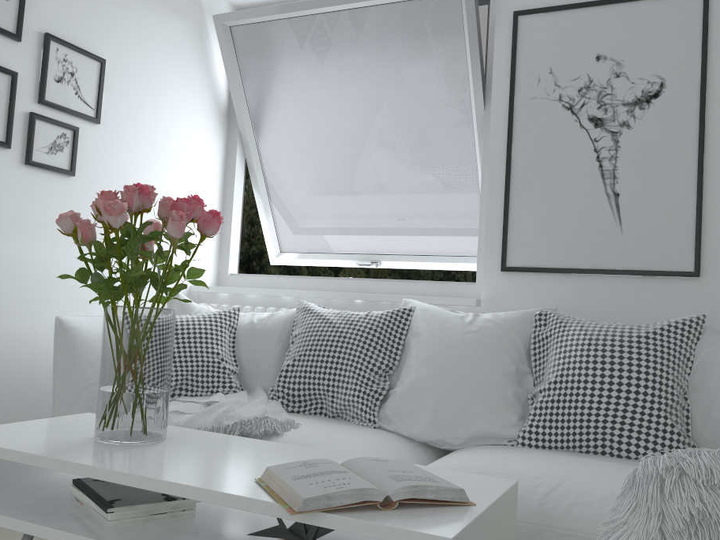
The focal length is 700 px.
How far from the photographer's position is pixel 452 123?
3.18 m

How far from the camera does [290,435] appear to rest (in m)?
2.13

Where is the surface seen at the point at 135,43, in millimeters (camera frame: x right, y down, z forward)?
(-969, -976, 3022)

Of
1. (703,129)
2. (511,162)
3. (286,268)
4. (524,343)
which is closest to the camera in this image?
(524,343)

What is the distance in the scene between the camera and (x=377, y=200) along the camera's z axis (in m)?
3.50

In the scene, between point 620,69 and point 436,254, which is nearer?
point 620,69

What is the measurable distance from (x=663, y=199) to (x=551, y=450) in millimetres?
1089

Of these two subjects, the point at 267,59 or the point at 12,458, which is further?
the point at 267,59

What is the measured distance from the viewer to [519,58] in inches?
113

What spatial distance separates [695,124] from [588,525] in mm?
1620

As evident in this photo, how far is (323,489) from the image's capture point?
1.15m

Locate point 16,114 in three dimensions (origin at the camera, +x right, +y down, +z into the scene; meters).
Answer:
(-1.23, -0.56, 2.50)

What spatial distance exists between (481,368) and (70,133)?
1788 mm

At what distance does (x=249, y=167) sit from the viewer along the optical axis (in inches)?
145

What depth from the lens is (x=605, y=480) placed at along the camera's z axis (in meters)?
1.76

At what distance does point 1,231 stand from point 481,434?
1.79 metres

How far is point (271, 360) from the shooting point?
2732 mm

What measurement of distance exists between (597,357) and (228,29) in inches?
92.7

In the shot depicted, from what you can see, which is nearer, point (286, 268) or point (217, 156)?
point (217, 156)

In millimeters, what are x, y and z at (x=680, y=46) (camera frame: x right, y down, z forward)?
(1188, -831, 2608)

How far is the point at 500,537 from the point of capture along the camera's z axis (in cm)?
132

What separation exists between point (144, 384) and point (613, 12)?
2247 mm

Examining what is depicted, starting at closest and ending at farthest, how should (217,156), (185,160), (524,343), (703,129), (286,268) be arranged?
1. (524,343)
2. (703,129)
3. (185,160)
4. (217,156)
5. (286,268)
